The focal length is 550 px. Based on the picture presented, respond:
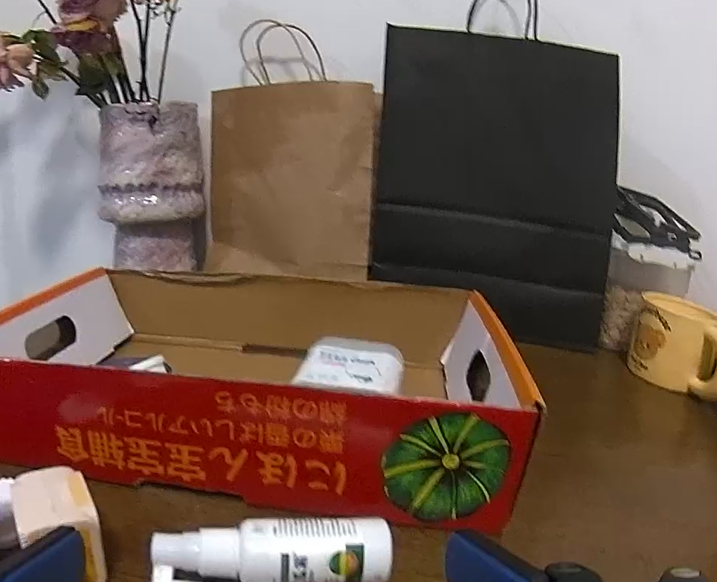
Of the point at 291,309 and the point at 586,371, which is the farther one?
the point at 586,371

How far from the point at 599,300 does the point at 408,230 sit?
0.737 feet

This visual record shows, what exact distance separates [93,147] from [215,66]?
0.23 metres

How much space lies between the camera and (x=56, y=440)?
260mm

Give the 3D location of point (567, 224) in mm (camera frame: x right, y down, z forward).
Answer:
(225, -79, 567)

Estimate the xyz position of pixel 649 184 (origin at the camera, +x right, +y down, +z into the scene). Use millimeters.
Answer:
(386, -156, 654)

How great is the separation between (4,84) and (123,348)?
0.37 m

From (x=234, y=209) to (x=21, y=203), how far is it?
40.9cm

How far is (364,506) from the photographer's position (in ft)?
0.84

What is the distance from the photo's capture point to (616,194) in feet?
1.81

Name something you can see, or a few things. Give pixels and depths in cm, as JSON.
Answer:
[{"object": "white spray bottle", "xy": [273, 556], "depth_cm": 19.8}]

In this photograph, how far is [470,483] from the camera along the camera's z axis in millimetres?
249

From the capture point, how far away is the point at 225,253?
0.69m

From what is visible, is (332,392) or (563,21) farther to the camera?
(563,21)

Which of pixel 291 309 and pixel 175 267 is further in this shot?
pixel 175 267

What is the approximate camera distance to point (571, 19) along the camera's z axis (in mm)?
622

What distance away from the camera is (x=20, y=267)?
0.82 meters

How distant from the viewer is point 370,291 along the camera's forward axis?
0.47 metres
